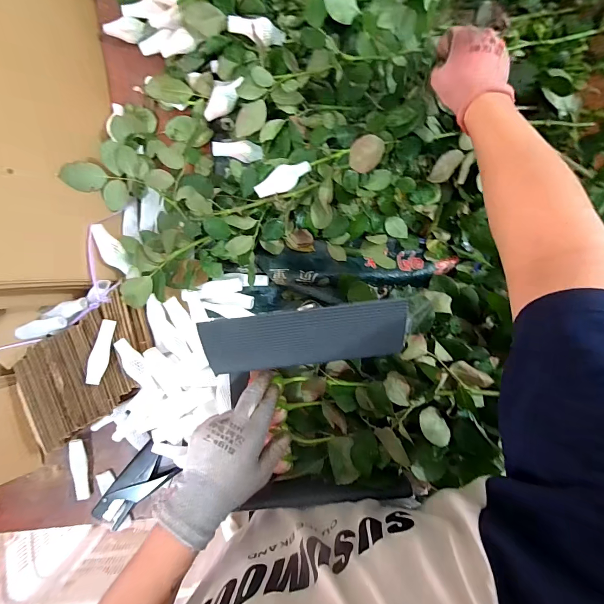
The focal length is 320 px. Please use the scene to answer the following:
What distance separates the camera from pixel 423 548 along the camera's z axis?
22.3 centimetres

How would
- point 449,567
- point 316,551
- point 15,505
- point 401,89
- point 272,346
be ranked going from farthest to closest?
point 15,505
point 401,89
point 272,346
point 316,551
point 449,567

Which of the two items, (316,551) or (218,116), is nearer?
(316,551)

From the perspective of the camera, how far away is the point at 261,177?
1.535 feet

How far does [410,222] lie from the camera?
522 millimetres

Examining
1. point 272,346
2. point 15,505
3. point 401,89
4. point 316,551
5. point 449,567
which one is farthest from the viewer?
point 15,505

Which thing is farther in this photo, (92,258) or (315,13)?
(92,258)

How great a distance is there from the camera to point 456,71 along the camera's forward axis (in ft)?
1.269

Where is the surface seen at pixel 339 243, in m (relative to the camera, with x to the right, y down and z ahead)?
(0.059, -0.093, 0.512)

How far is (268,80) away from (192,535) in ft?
1.898

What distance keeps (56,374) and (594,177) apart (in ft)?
2.834

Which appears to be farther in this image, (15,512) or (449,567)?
(15,512)

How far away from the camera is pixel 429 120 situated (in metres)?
0.490

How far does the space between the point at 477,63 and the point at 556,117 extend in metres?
0.268

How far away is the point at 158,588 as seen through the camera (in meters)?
0.297

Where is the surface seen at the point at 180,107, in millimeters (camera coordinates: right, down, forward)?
(-204, -325, 539)

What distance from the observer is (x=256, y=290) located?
51.5 cm

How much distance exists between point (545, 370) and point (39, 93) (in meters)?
0.957

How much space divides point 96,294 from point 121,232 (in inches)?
4.66

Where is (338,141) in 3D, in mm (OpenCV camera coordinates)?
(56, -247, 497)

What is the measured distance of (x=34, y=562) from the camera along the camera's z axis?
42.91 inches

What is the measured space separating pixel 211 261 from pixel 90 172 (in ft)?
0.768

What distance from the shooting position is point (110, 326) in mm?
474
